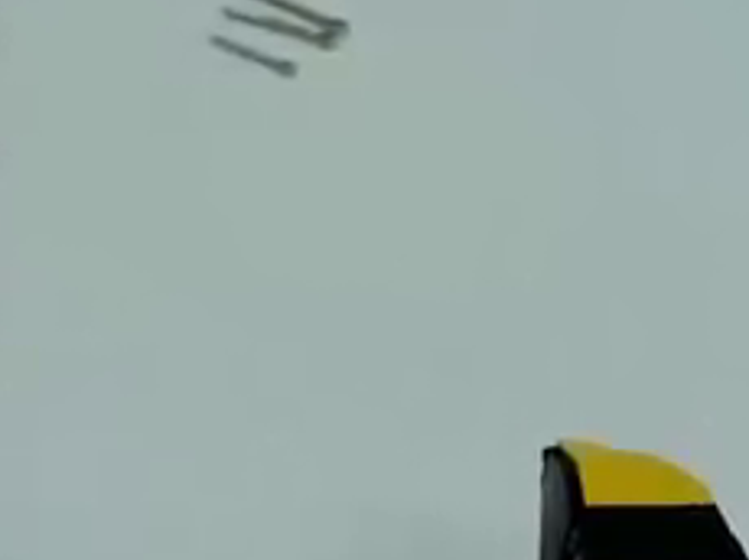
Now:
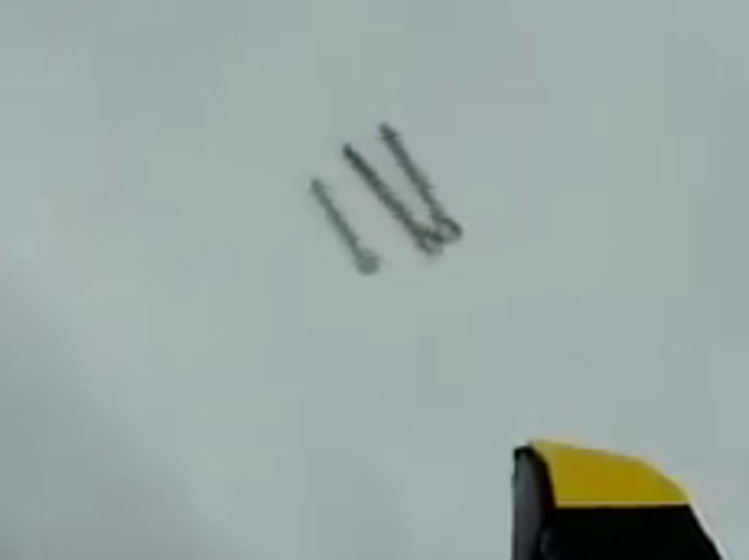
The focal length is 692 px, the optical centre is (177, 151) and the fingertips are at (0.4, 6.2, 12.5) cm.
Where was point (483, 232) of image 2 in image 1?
[362, 22]
